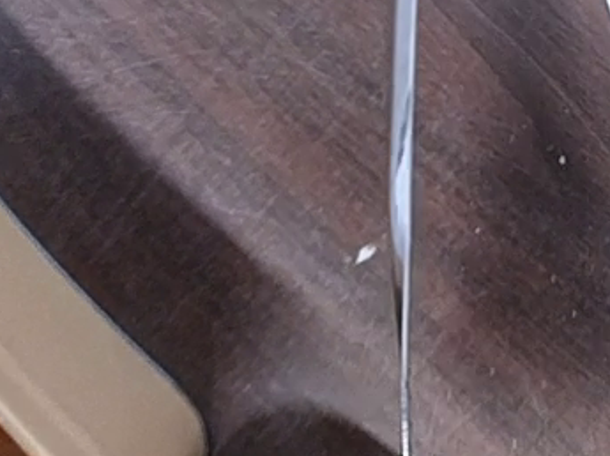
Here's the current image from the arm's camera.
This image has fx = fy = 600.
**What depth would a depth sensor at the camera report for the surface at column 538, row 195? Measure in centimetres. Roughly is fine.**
14 centimetres

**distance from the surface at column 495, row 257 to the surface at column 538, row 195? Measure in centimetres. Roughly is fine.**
2 centimetres

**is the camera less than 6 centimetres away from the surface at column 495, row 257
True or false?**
false

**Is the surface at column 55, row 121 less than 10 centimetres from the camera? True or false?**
false

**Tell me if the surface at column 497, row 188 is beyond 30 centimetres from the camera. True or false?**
false

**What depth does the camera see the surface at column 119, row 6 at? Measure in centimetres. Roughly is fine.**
16 centimetres

